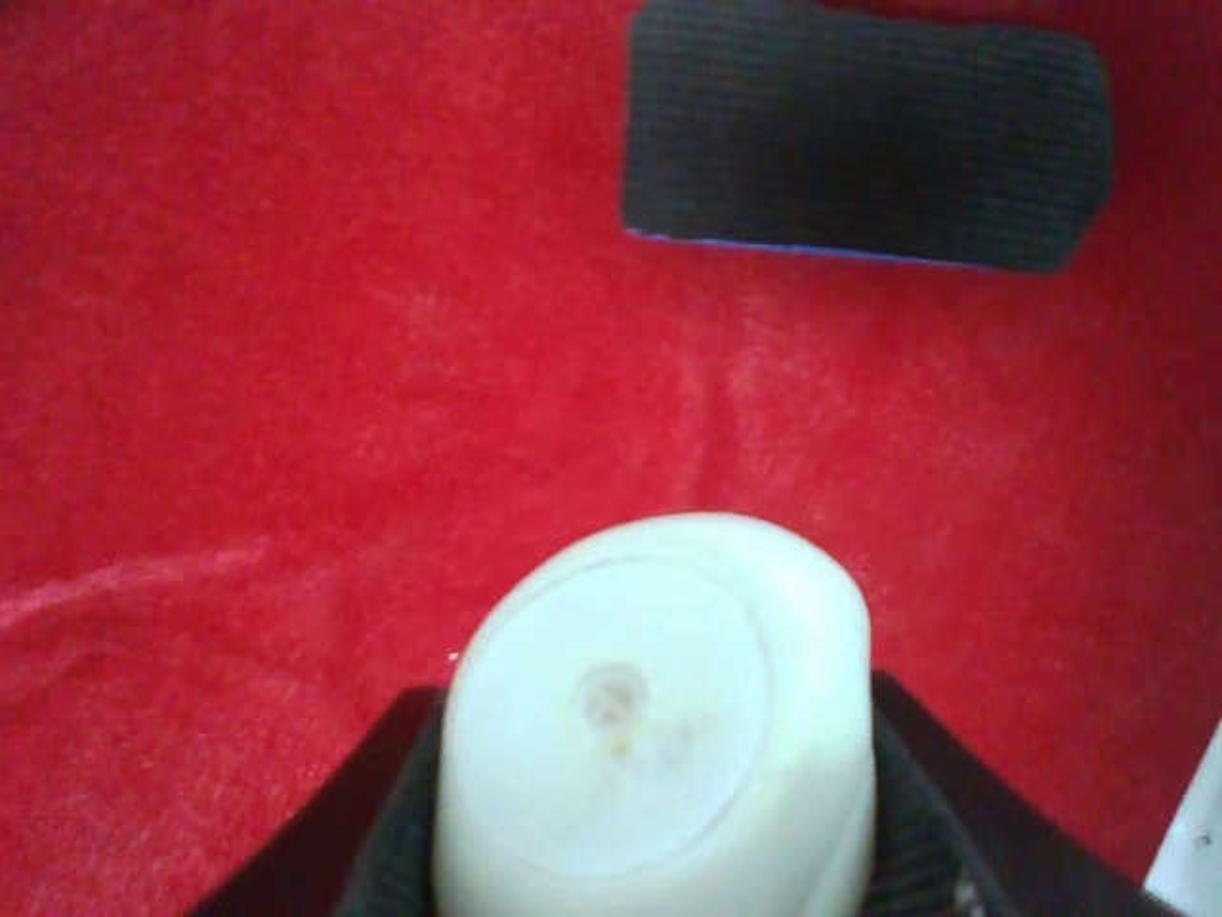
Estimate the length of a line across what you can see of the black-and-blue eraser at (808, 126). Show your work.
True span: about 12.0 cm
Opposite edges: (628, 110), (1113, 154)
Apparent span = sqrt((1113 - 628)^2 + (154 - 110)^2) = 487 px
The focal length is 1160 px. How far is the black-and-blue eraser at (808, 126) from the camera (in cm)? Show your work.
Distance from the camera = focal length * true span / apparent span = 1160 * 12.0 / 487 = 28.6 cm
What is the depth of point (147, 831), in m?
0.31
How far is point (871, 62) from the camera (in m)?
0.27
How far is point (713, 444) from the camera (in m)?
0.30
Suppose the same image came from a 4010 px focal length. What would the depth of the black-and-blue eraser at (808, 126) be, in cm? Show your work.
Distance from the camera = focal length * true span / apparent span = 4010 * 12.0 / 487 = 98.8 cm
